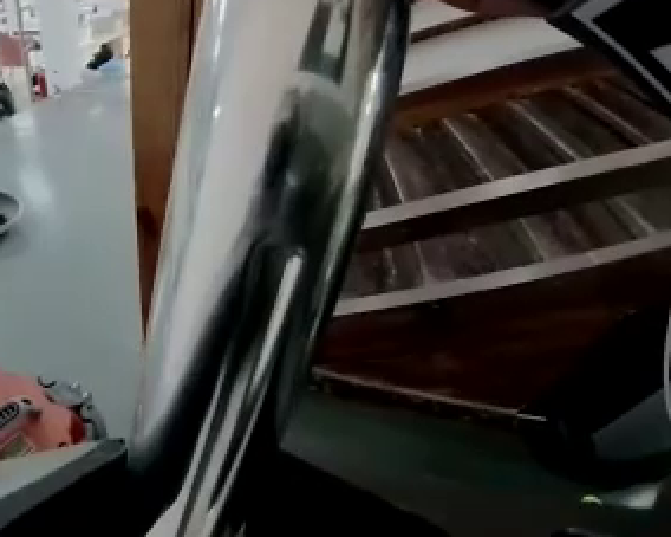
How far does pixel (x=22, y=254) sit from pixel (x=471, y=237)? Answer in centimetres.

151.6

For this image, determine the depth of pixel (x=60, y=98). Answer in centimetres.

214.8

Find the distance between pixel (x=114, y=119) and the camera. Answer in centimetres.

199.3

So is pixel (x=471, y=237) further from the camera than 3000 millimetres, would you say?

No.

